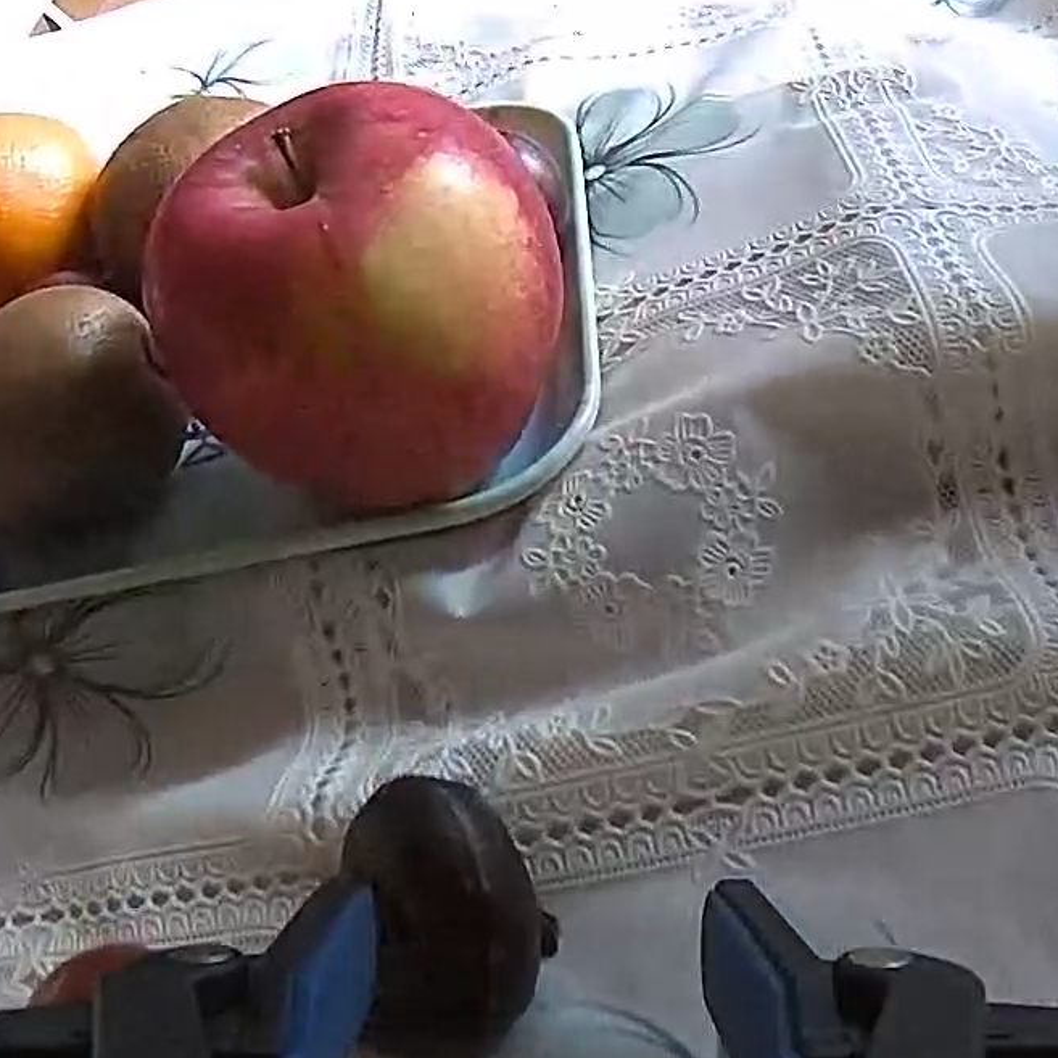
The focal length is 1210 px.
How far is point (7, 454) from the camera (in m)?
0.23
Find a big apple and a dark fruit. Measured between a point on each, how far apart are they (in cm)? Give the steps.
Big apple: at (351, 277), depth: about 18.1 cm
Dark fruit: at (459, 923), depth: about 16.9 cm
Offset in the image plane: about 9.8 cm
Depth offset = 18.1 - 16.9 = 1.2 cm
Distance = sqrt(offset in the image plane^2 + depth offset^2) = sqrt(9.8^2 + 1.2^2) = 9.9 cm
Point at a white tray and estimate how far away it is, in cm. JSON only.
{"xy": [218, 517], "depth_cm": 24.0}
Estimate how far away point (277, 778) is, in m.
0.22
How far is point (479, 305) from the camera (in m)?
0.19
